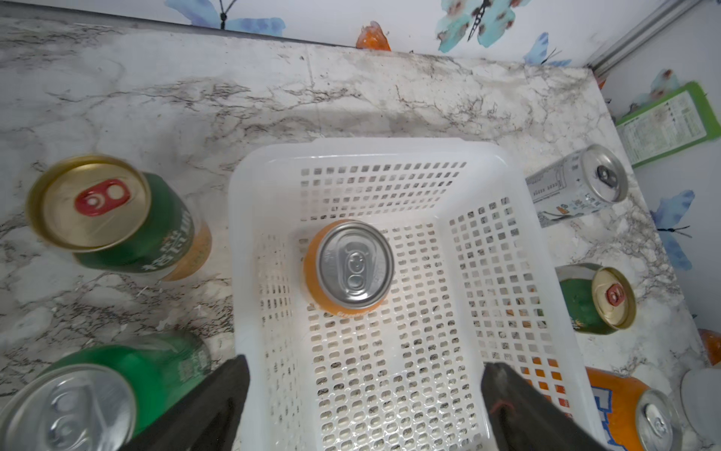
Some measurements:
In the real scene, pixel (411, 320) and pixel (393, 370) are separated by 5.3 centimetres, point to point.
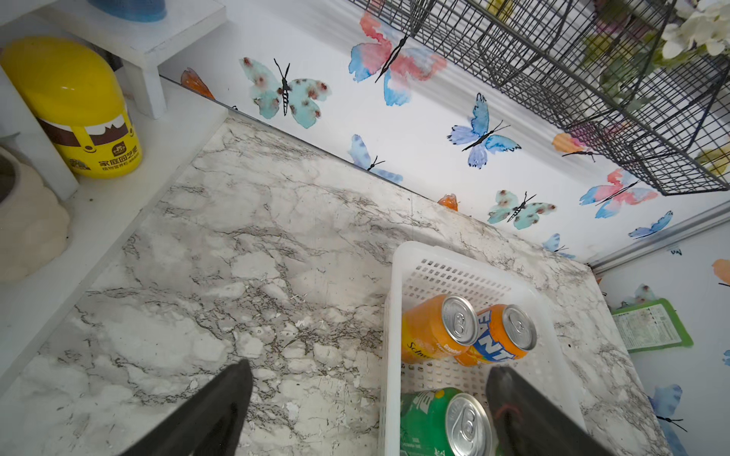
In the real scene, pixel (610, 236) and pixel (281, 149) are separated by 80.3 centimetres, point to point.
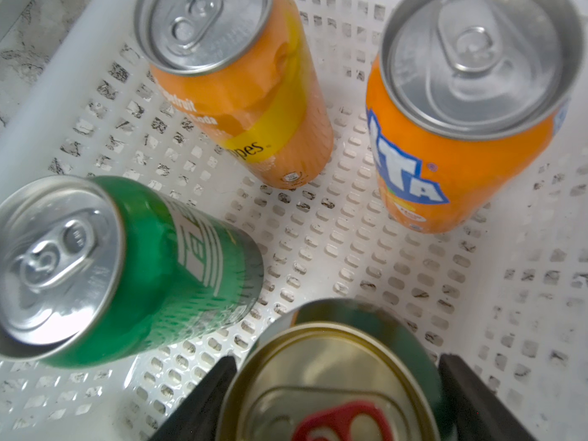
In the real scene, pixel (246, 132) and pixel (574, 268) are separated by 15.5 centimetres, point to point.
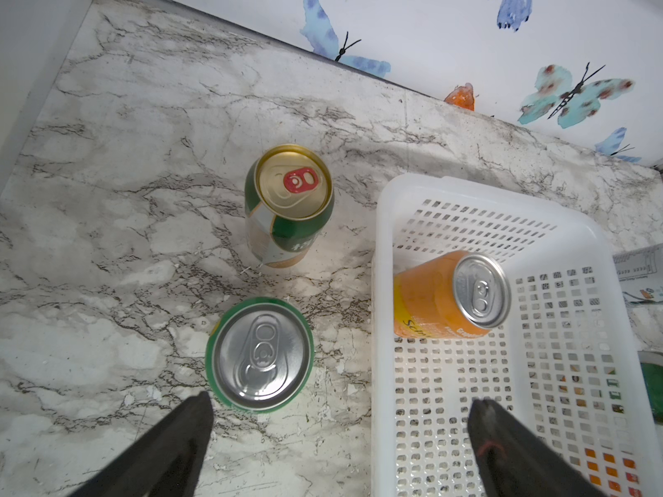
In the real scene, pixel (140, 254) and pixel (15, 252) are separated by 8.6 centimetres, point to point.
